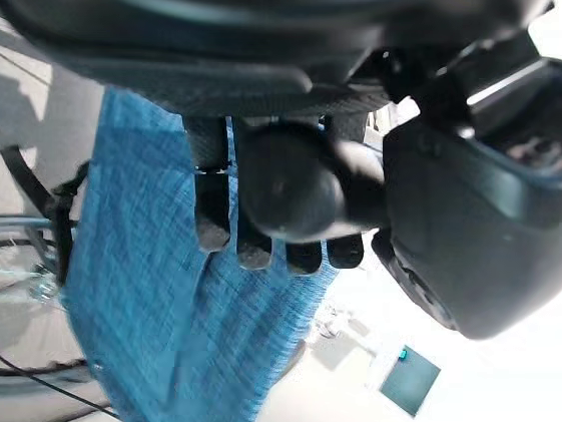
Q1. Looking at this photo, is pixel (306, 290) or pixel (0, 276) farther from where the picture was taken?
A1. Pixel (0, 276)

Q2. What depth does the camera see pixel (129, 305) at, in inches?
A2. 14.8 in

Q3. Which has the lower depth value, pixel (155, 242) or pixel (210, 138)?
A3. Pixel (210, 138)

Q4. From this vantage point, how far off is pixel (544, 117), in inches?
A4. 2.0 in

Q5. Give the depth of pixel (4, 280) relative to the camera. In inches, please.
A5. 27.7 in

